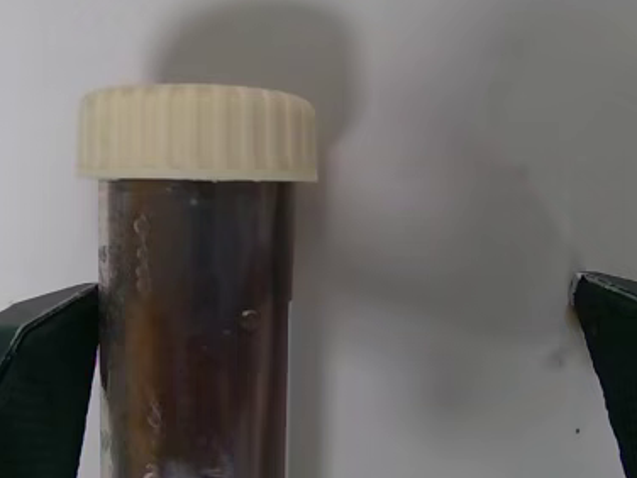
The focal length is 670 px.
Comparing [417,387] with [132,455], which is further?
[417,387]

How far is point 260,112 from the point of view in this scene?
8.5 cm

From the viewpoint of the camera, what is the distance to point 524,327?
0.108m

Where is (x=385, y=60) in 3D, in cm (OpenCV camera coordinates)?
(1.1, -2.9, 10.8)

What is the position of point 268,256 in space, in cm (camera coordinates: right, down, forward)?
(-0.7, 0.2, 9.1)

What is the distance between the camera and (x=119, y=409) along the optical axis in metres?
0.090

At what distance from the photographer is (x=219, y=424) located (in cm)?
8.9

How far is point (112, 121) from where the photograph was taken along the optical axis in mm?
84

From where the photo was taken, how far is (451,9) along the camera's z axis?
106 millimetres

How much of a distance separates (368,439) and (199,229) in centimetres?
4.9

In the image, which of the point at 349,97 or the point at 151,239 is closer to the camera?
the point at 151,239

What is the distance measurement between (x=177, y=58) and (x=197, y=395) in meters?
0.057

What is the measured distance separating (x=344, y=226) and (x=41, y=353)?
0.172 feet

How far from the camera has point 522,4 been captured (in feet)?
0.346

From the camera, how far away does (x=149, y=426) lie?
8.8cm

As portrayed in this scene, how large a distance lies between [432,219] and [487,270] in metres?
0.012

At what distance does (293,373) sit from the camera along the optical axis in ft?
0.373

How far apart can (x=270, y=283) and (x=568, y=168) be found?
0.168ft

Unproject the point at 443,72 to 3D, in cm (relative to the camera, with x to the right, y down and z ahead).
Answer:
(2.0, -2.6, 10.7)

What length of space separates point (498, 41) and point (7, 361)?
3.30 inches
